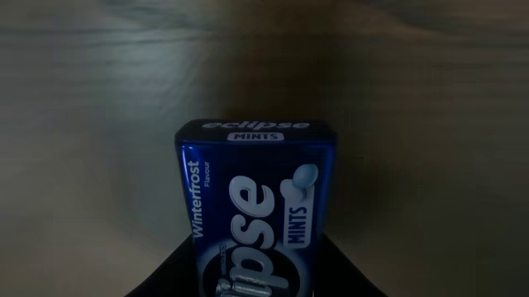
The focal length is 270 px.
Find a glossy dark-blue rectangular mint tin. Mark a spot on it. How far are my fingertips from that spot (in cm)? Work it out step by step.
Where the fingertips would meet: at (263, 234), depth ≈ 9.9 cm
Glossy dark-blue rectangular mint tin: at (256, 163), depth ≈ 6.0 cm
Forward = object depth - fingertip depth = 6.0 - 9.9 = -3.9 cm
Right of the fingertips ≈ -0.2 cm
Down from the fingertips ≈ -2.8 cm
Straight-line distance = √(forward² + right² + down²) = √((-3.9)² + (-0.2)² + (-2.8)²) = 4.8 cm
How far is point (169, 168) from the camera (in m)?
0.102
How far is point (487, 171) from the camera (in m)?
0.106
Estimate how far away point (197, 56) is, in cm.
8.9
